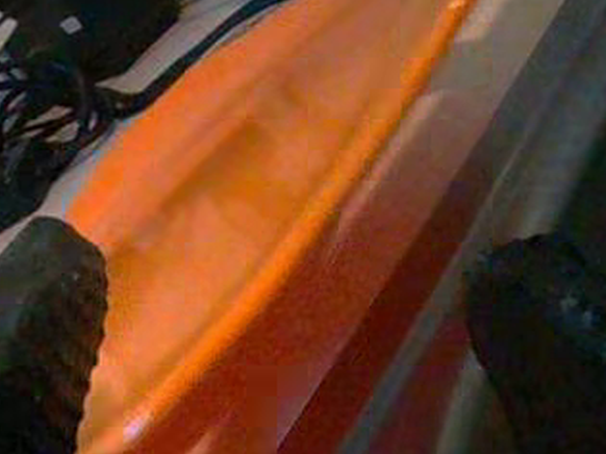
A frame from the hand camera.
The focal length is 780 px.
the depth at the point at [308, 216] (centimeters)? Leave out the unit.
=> 12.1
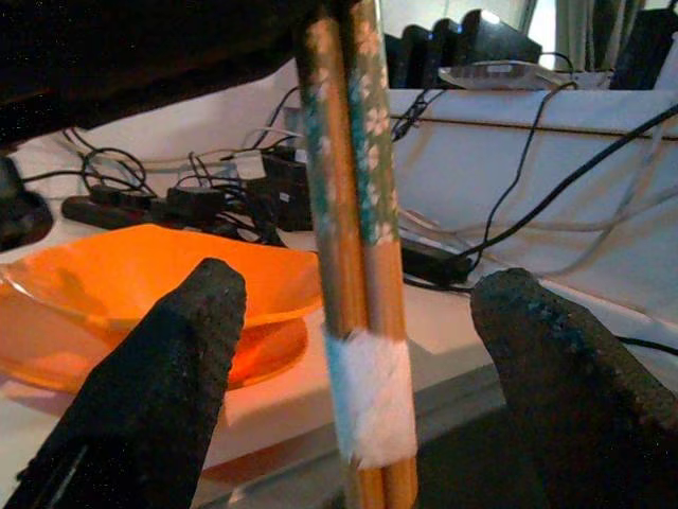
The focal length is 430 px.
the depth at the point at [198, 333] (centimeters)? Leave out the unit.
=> 7.4
